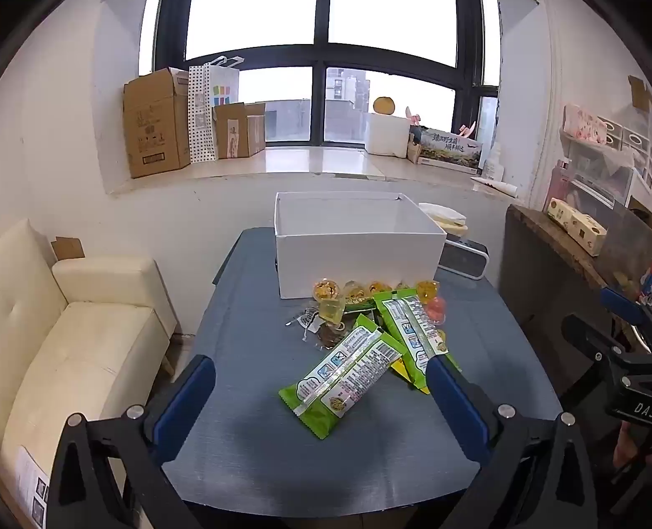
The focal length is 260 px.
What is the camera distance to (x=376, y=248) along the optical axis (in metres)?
0.401

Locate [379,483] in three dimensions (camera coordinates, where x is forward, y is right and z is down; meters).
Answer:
(0.189, 0.058, 0.227)

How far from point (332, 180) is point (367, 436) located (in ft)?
1.971

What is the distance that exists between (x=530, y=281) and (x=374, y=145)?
36.60 inches

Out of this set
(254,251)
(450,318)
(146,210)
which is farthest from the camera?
(146,210)

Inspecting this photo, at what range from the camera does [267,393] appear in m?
0.280

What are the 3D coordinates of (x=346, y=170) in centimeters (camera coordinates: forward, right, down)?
(70.4, 6.1, -27.4)

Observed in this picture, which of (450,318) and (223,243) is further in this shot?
(223,243)

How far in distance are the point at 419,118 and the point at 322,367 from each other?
1.141 meters

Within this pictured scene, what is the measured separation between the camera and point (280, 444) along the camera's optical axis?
0.743 feet

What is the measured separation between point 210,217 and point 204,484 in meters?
0.681

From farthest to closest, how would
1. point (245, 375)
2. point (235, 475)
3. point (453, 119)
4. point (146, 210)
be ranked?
point (453, 119)
point (146, 210)
point (245, 375)
point (235, 475)

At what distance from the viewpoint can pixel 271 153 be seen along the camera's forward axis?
922 millimetres

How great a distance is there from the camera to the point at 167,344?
830 mm

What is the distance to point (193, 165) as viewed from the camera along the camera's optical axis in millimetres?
801

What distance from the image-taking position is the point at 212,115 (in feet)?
2.461

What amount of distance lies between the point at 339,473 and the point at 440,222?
0.533 m

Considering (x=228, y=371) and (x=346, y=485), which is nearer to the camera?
(x=346, y=485)

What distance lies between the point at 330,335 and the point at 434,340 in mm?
146

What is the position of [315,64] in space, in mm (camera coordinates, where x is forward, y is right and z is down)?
(895, -41, -907)

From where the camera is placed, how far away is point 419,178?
27.84 inches

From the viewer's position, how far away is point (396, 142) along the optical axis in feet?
3.102

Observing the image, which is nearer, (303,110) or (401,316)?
(401,316)
